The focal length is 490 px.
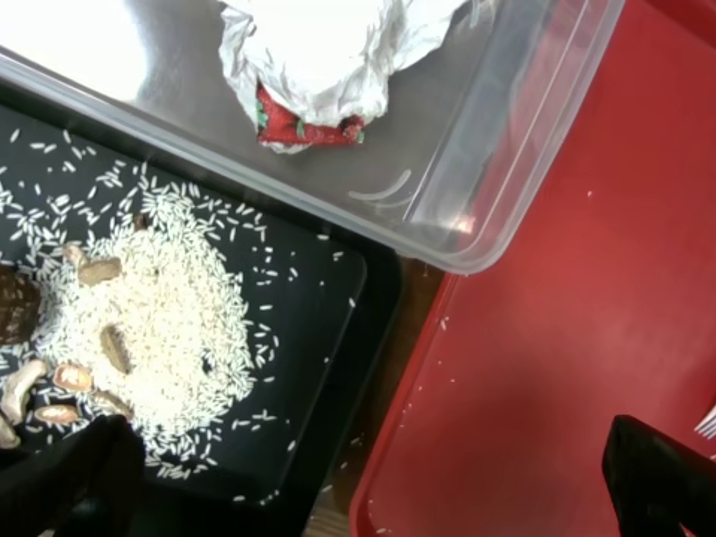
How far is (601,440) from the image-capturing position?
33.6cm

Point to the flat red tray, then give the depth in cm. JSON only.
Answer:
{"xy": [567, 375], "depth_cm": 32.2}

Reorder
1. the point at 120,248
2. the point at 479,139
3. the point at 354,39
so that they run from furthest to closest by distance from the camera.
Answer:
the point at 479,139 → the point at 120,248 → the point at 354,39

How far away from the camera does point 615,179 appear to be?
0.31 m

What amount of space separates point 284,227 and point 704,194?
289 mm

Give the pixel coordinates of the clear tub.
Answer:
(522, 166)

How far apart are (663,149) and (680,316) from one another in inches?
4.68

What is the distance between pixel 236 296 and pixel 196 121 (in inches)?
3.72

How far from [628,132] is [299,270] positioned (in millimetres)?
229

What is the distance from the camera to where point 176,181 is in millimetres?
257

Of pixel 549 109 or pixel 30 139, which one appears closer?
pixel 549 109

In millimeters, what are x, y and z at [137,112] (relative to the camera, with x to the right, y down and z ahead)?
(-111, -79, 248)

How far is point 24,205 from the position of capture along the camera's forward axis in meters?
0.24

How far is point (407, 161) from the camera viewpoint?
0.908 ft

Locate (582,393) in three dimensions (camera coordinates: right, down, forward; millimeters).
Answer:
(155, 86, 327)

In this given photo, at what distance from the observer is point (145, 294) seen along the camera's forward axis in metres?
0.26

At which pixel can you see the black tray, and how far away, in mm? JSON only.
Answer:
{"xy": [331, 346], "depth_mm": 288}

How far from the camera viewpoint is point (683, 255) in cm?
32.9

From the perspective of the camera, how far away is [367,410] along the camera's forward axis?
29.7 cm

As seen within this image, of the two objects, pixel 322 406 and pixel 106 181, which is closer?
pixel 106 181
